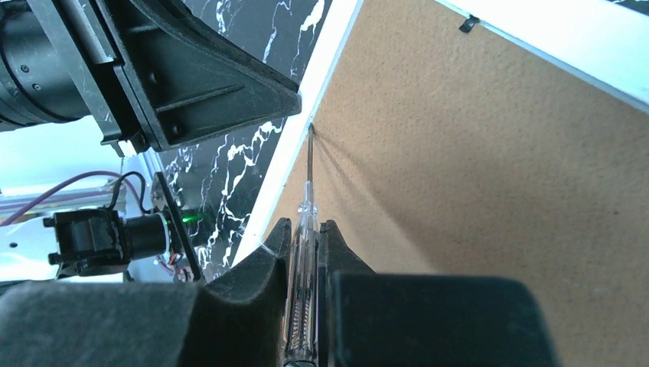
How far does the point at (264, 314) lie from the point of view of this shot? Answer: 0.068 m
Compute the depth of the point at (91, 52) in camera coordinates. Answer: 0.154 m
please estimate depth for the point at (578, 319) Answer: 0.111 m
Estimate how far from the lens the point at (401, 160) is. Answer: 0.157 m
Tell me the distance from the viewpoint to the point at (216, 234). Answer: 0.387 m
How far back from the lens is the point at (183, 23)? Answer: 0.179 m
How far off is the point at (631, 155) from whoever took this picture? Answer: 0.096 m
